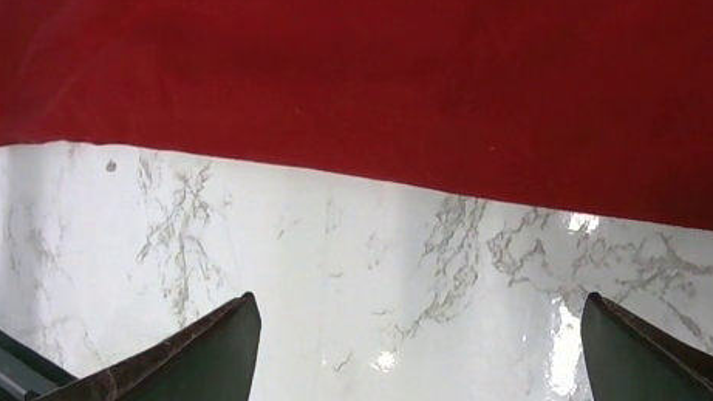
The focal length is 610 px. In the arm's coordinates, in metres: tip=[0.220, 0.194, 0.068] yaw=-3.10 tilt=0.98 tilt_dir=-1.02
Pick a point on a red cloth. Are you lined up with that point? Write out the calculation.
Red cloth: at (648, 37)
Going straight down, the gripper lands at: (524, 285)
Offset right in the image ≈ 0.040 m
Offset up in the image ≈ 0.071 m
Image right, in the arm's axes = (cos(yaw), sin(yaw)) = (cos(-3.10), sin(-3.10)) = (-0.999, -0.042)
Image up, in the arm's axes = (-sin(yaw), cos(yaw)) = (0.042, -0.999)
Move = offset right * image right + offset up * image up = 0.040 * (-0.999, -0.042) + 0.071 * (0.042, -0.999) = (-0.037, -0.073) m
New position = tip + move = (0.220, 0.194) + (-0.037, -0.073) = (0.183, 0.121) m
Length of the move = sqrt((-0.037)^2 + (-0.073)^2) = 0.082 m
Lined up (within 0.02 m)? 0.082 >= 0.02, so no
